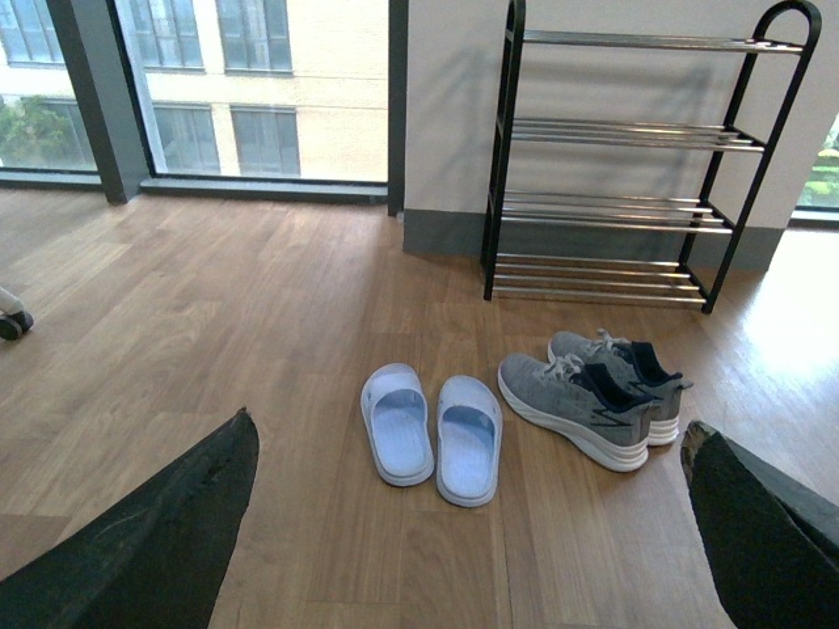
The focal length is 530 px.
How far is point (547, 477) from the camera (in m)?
0.73
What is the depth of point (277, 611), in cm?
58.6
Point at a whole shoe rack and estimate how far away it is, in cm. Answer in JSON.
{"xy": [669, 282], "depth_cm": 122.9}
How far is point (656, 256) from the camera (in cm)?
133.2
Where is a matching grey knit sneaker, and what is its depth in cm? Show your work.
Location: (572, 399)
Edges: (507, 358), (646, 442)
Apparent size = √((646 - 507)² + (442 - 358)²) = 162 px
True size ≈ 25.0 cm
Depth = focal length × true size / apparent size = 530 × 25.0 / 162 = 81.8 cm
